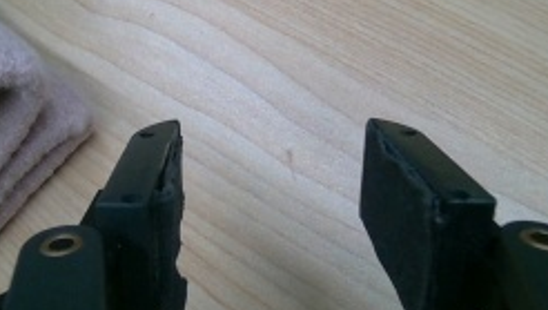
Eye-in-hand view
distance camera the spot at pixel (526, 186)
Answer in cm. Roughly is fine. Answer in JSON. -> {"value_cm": 15}
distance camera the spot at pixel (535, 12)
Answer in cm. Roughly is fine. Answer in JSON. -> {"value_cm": 18}
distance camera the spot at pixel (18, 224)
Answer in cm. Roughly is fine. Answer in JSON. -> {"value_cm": 14}
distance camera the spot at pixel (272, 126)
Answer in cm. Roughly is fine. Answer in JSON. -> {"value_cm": 16}
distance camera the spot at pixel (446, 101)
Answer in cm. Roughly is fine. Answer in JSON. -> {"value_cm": 16}
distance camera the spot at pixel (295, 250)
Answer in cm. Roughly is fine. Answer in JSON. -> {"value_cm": 14}
